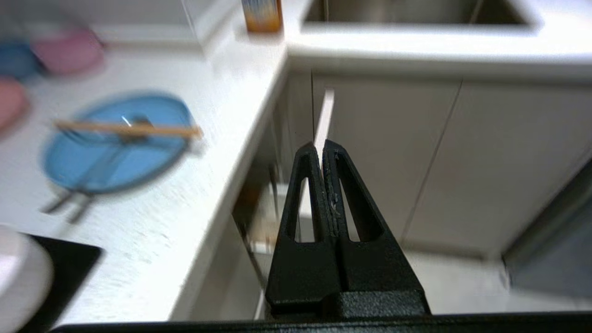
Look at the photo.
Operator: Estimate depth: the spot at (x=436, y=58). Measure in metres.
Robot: 0.575 m
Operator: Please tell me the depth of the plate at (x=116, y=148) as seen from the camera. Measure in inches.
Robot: 17.3 in
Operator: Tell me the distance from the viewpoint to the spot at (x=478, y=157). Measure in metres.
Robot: 0.743 m
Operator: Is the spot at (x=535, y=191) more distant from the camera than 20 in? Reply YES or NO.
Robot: YES
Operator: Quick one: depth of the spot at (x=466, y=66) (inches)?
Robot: 23.0 in
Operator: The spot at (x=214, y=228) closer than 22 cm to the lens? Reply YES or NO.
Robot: NO
